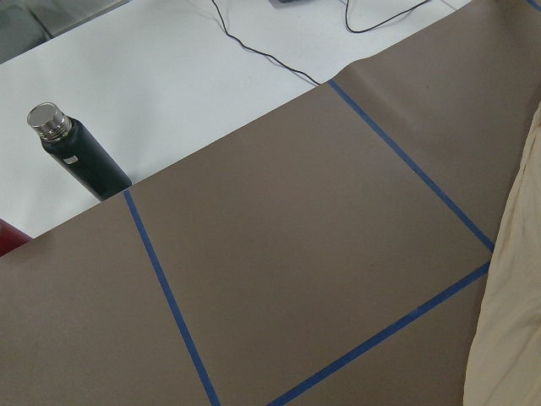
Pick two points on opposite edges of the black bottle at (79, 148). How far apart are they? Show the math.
Physical size ≈ 6.9 cm
Opposite edges: (61, 165), (93, 136)
Size in pixels = √((93 − 61)² + (165 − 136)²) = 43 px
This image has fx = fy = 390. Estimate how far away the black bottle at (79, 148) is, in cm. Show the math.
Distance = focal length × physical size / size in pixels = 390 × 6.9 / 43 = 62.6 cm
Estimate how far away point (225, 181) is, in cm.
63.1
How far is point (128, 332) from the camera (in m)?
0.54
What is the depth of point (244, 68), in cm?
90.0
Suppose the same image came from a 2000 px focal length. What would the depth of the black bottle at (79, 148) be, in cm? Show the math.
Distance = focal length × physical size / size in pixels = 2000 × 6.9 / 43 = 320.9 cm
